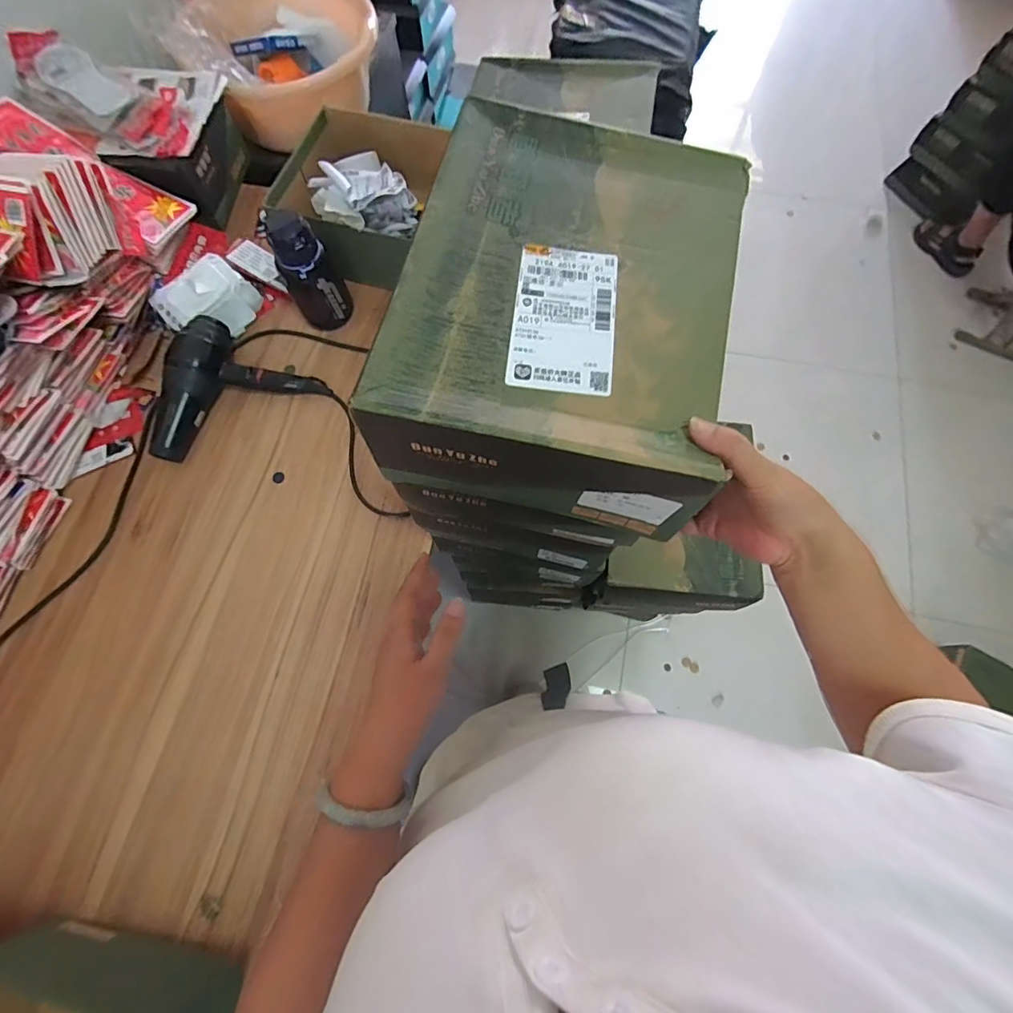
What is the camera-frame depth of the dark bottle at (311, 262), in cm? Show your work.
Edge pixels: (267, 208), (339, 328)
True size parallel to the image plane ~ 22.9 cm
Size in the image = sqrt((339 - 267)**2 + (328 - 208)**2) = 140 px
Focal length ~ 490 px
Distance from the camera = focal length * true size / size in the image = 490 * 22.9 / 140 = 80.2 cm
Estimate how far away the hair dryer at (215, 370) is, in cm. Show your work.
Edge pixels: (152, 456), (322, 381)
True size parallel to the image plane ~ 29.8 cm
Size in the image = sqrt((322 - 152)**2 + (456 - 381)**2) = 186 px
Distance from the camera = focal length * true size / size in the image = 490 * 29.8 / 186 = 78.5 cm
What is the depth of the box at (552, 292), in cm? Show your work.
Edge pixels: (603, 125), (521, 506)
True size parallel to the image plane ~ 33.4 cm
Size in the image = sqrt((603 - 521)**2 + (506 - 125)**2) = 390 px
Distance from the camera = focal length * true size / size in the image = 490 * 33.4 / 390 = 42.0 cm
